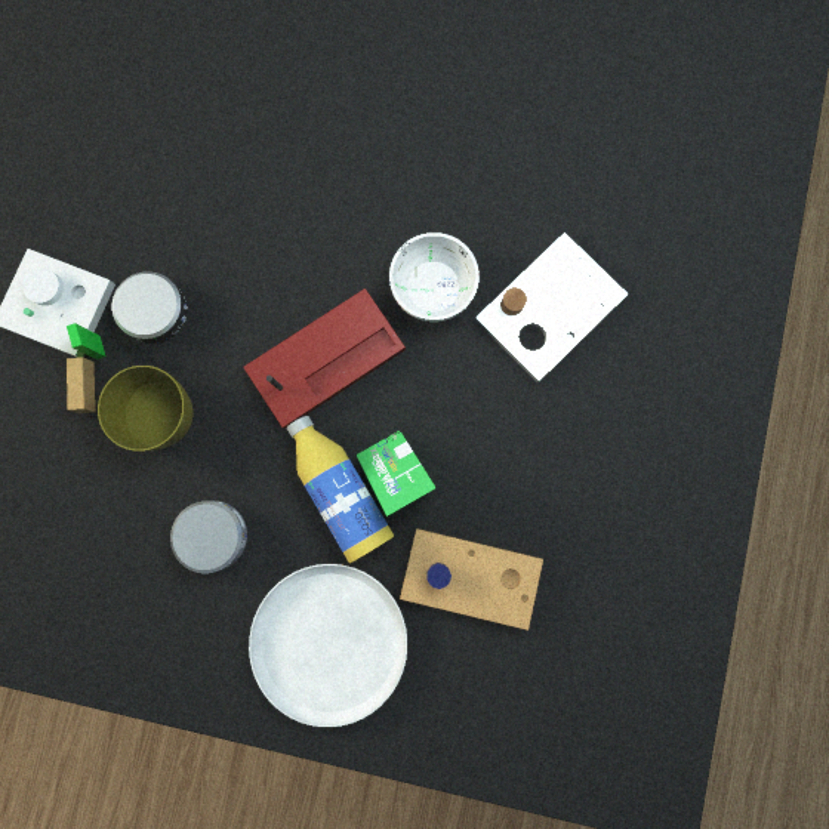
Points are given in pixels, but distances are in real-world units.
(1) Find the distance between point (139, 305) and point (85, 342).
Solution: 78 millimetres
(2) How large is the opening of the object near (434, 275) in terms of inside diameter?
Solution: 101 millimetres
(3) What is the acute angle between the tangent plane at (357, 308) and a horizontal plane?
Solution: 0°
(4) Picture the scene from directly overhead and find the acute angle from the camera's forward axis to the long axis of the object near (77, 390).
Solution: 5°
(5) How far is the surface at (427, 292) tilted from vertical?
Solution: 90°
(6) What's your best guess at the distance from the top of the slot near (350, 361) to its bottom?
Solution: 9 millimetres
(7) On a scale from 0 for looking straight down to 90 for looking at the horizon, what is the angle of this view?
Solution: 7°
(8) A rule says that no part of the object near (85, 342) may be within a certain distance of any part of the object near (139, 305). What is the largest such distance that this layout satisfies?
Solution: 33 millimetres
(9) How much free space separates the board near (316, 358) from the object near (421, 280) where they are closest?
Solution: 25 millimetres
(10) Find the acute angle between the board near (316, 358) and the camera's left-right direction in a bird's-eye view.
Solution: 34°
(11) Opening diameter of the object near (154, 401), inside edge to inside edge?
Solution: 97 millimetres
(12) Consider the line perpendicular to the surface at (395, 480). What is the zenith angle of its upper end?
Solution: 49°
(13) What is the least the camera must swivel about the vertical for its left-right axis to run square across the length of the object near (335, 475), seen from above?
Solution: 31°
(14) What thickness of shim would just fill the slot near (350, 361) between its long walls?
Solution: 27 millimetres
